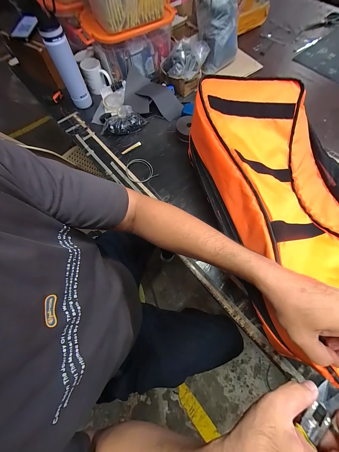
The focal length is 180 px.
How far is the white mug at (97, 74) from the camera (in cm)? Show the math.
Edge pixels: (83, 60), (100, 94)
Physical size ≈ 16.5 cm
Apparent size = √((100 − 83)² + (94 − 60)²) = 38 px
Distance = focal length × physical size / apparent size = 180 × 16.5 / 38 = 78.2 cm
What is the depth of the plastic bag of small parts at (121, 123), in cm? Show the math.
Edge pixels: (101, 132), (147, 122)
Physical size ≈ 18.4 cm
Apparent size = √((147 − 101)² + (132 − 122)²) = 47 px
Distance = focal length × physical size / apparent size = 180 × 18.4 / 47 = 70.5 cm
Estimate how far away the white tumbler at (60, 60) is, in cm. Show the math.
Edge pixels: (40, 7), (80, 109)
Physical size ≈ 40.1 cm
Apparent size = √((80 − 40)² + (109 − 7)²) = 110 px
Distance = focal length × physical size / apparent size = 180 × 40.1 / 110 = 65.6 cm
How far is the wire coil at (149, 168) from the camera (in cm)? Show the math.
Edge pixels: (126, 174), (158, 174)
Physical size ≈ 11.4 cm
Apparent size = 158 − 126 = 32 px
Distance = focal length × physical size / apparent size = 180 × 11.4 / 32 = 64.1 cm
